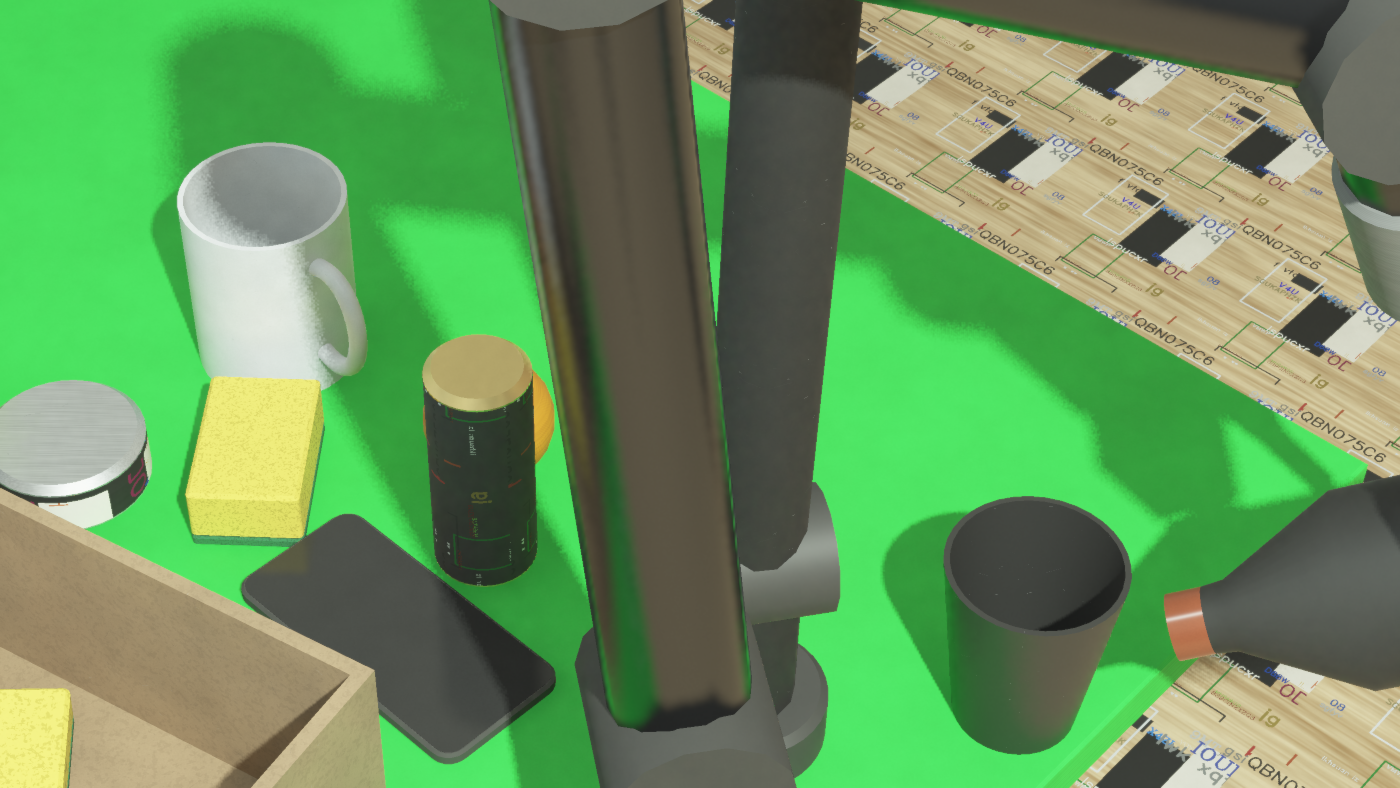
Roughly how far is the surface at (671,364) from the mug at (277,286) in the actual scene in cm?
Approximately 53cm

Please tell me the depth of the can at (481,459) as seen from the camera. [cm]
Approximately 127cm

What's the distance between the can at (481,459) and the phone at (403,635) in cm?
Approximately 10cm

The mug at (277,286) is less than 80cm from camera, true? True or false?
False

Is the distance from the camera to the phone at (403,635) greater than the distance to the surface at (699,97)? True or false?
False

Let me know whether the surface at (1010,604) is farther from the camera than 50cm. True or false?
True

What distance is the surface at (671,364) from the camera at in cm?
Approximately 89cm

